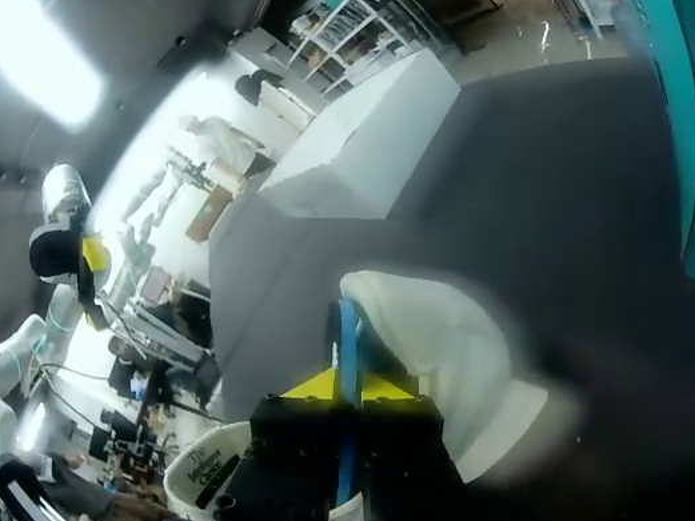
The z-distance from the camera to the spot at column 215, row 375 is 165.2 centimeters.
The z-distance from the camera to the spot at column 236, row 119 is 394.5 centimeters.
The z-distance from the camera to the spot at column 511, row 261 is 18.3 centimeters.
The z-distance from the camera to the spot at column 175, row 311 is 314.9 centimeters.
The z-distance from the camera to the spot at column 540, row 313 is 14.6 centimeters.
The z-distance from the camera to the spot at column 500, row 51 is 197.2 centimeters.
